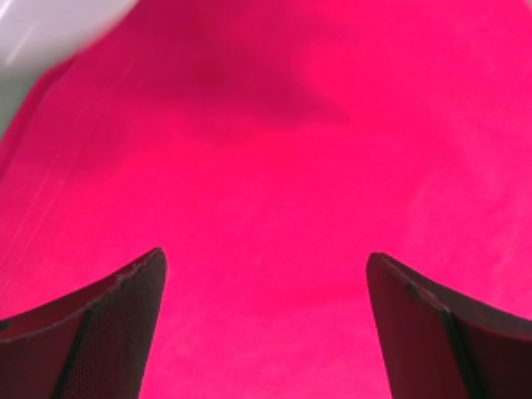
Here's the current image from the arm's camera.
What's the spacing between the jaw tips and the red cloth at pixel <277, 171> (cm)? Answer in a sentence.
Distance is 6.6 cm.
